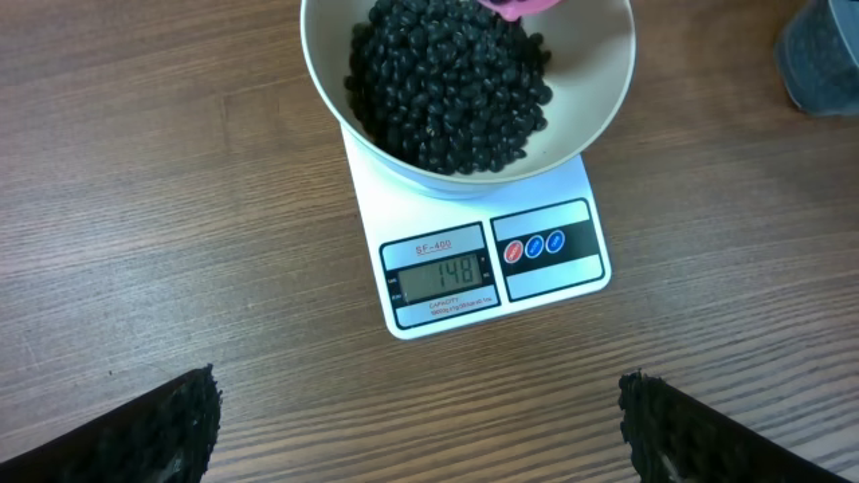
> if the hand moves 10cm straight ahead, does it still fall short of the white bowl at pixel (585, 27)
yes
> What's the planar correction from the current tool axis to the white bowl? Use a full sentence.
The alignment correction needed for the white bowl in the gripper's frame is 9.0cm to the right and 7.4cm up.
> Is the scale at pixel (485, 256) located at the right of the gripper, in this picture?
yes
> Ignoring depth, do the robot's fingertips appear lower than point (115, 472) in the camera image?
No.
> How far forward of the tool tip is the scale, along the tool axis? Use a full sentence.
Looking down the gripper's axis, the fingertips are behind the scale by 17.7cm.
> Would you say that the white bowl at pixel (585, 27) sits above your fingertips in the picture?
Yes.
